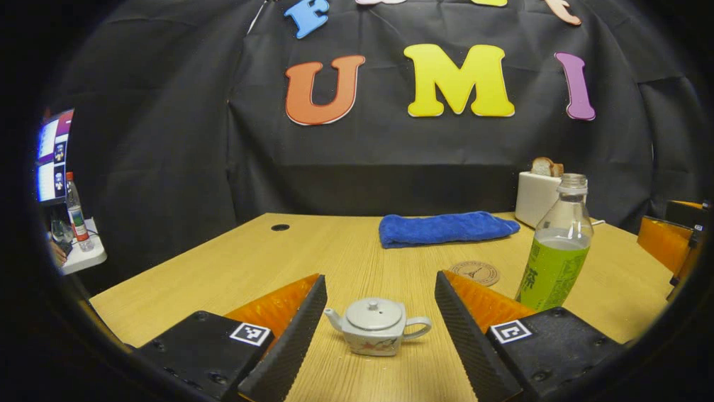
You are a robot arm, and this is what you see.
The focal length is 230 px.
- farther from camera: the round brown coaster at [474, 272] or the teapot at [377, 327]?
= round brown coaster
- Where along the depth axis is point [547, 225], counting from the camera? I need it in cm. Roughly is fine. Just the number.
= 13
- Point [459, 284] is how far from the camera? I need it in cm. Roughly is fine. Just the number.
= 12
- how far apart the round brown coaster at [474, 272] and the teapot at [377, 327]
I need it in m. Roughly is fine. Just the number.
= 0.24
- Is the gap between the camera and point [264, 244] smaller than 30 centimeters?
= no
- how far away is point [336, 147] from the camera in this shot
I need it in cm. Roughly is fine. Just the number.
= 71
